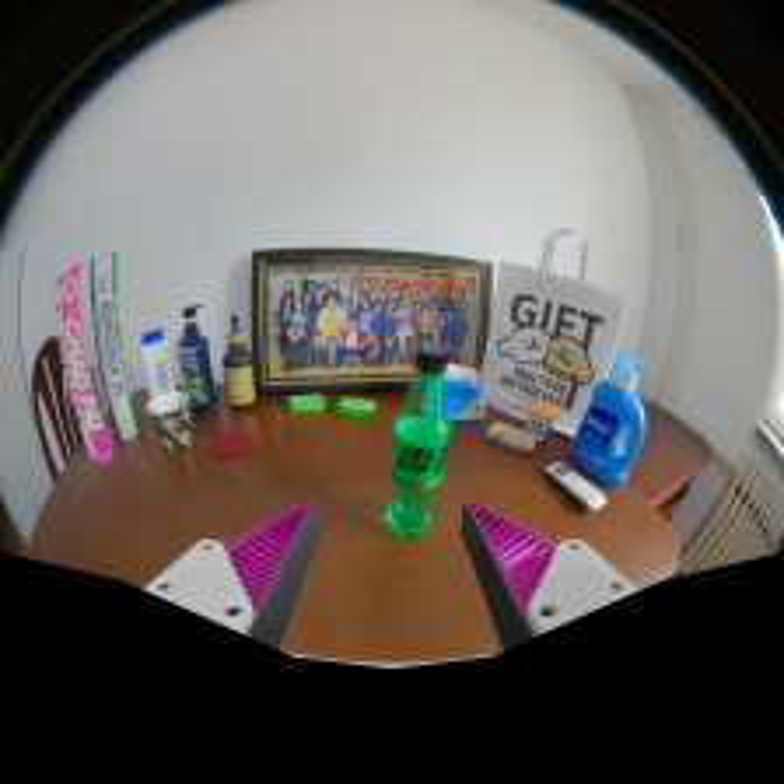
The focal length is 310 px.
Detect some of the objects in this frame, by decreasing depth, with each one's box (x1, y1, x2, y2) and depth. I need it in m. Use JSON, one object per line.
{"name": "framed group photo", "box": [252, 248, 494, 392], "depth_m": 0.706}
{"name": "green small packet", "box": [336, 396, 378, 416], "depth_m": 0.664}
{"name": "green small packet", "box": [287, 392, 329, 413], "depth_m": 0.658}
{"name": "white gift bag", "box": [483, 228, 623, 434], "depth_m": 0.602}
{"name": "brown pump bottle", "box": [224, 315, 256, 406], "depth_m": 0.600}
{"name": "dark blue pump bottle", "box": [178, 304, 217, 413], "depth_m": 0.544}
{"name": "red round coaster", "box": [210, 430, 252, 458], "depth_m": 0.526}
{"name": "white bottle", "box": [140, 329, 175, 399], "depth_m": 0.484}
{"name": "patterned paper cup", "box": [147, 392, 196, 455], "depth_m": 0.457}
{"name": "blue detergent bottle", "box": [570, 354, 648, 486], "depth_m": 0.453}
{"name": "white remote control", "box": [546, 462, 606, 511], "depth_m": 0.400}
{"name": "green soda bottle", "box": [385, 346, 452, 539], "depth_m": 0.306}

